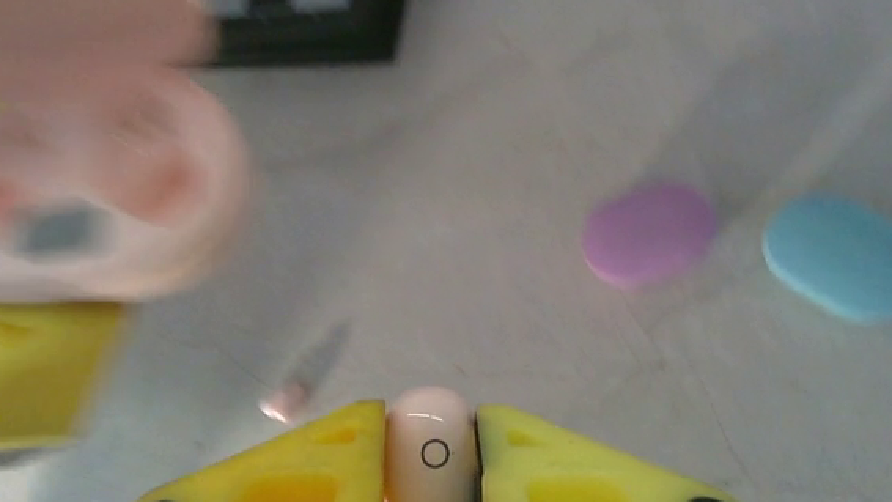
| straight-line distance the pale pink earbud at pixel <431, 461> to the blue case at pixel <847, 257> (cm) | 23.8 |
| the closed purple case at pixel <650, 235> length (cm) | 5.9 |
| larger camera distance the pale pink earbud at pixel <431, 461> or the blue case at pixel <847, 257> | blue case |
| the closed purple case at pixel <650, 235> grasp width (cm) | 4.2 |
